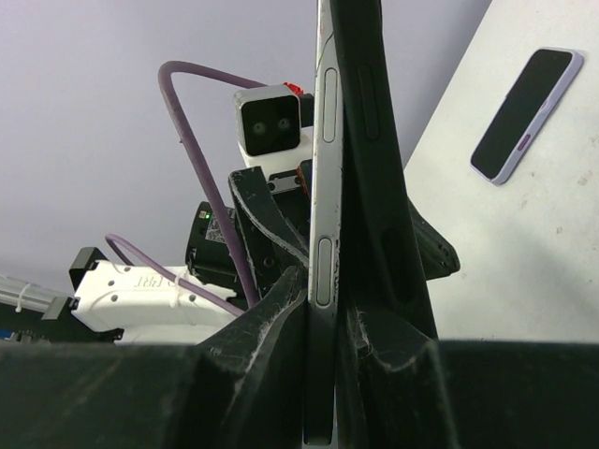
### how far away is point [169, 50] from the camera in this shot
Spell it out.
Sixty-four centimetres.

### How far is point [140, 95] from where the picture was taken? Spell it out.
Sixty-seven centimetres.

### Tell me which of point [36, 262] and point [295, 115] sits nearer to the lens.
Point [295, 115].

